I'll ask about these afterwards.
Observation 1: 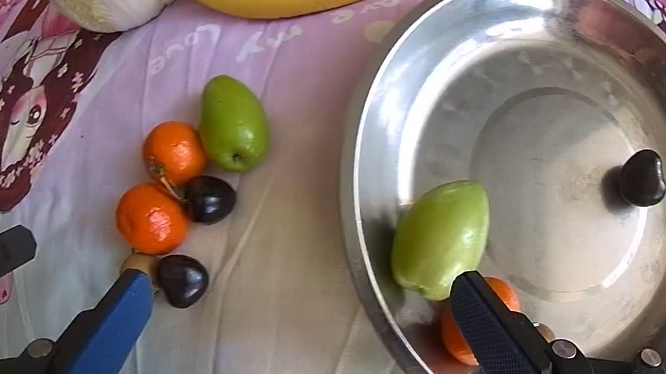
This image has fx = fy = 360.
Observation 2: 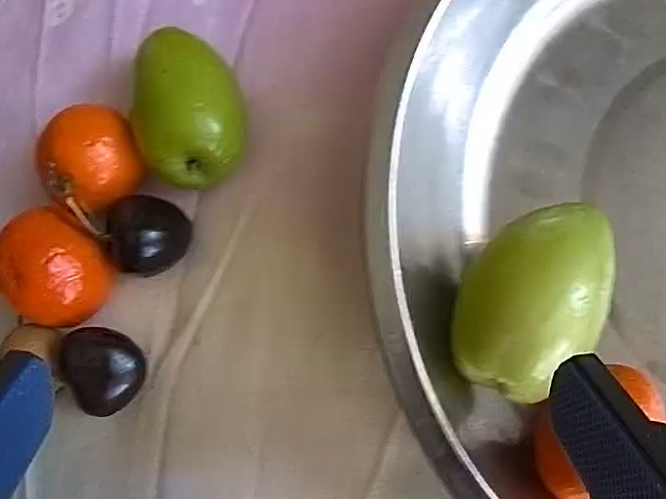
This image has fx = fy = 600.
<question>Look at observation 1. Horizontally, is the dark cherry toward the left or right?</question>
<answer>left</answer>
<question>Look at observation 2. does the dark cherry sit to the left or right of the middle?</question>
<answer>left</answer>
